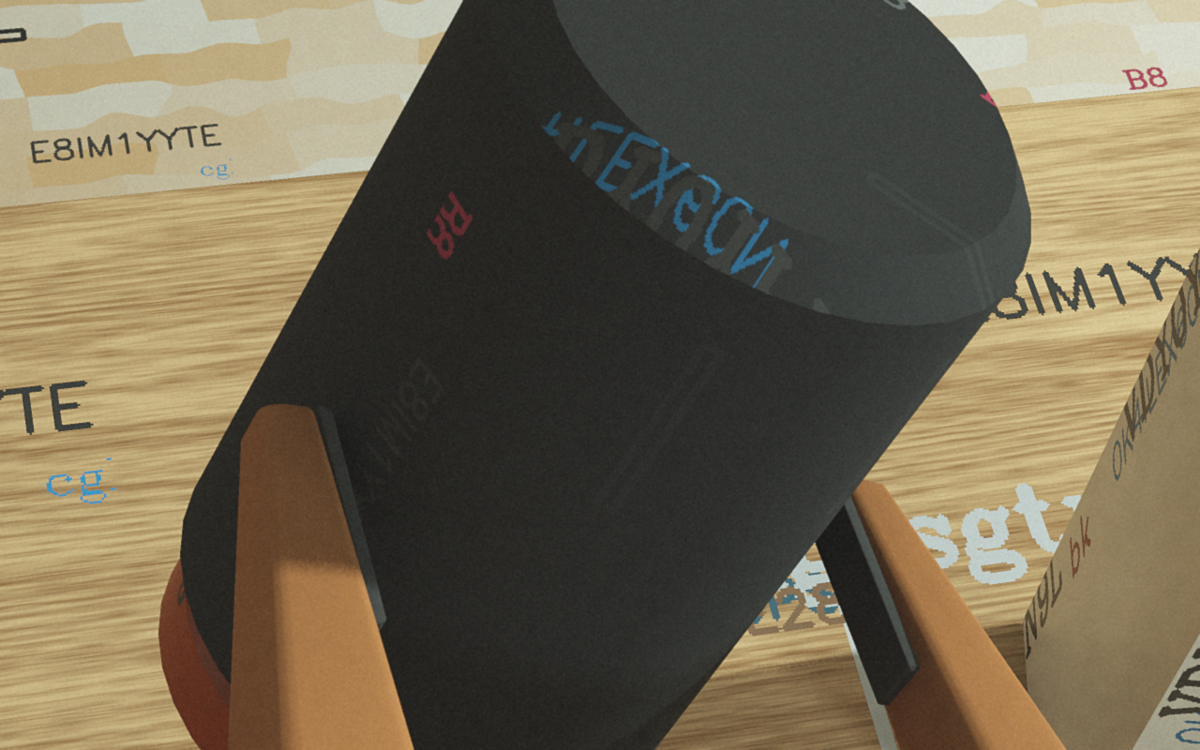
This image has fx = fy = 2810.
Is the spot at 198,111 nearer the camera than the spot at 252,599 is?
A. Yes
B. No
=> B
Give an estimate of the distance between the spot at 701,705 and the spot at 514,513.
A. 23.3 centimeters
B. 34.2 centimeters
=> A
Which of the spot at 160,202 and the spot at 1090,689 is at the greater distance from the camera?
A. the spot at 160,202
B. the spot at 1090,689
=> A
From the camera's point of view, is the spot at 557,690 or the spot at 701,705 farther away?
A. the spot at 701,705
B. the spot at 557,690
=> A
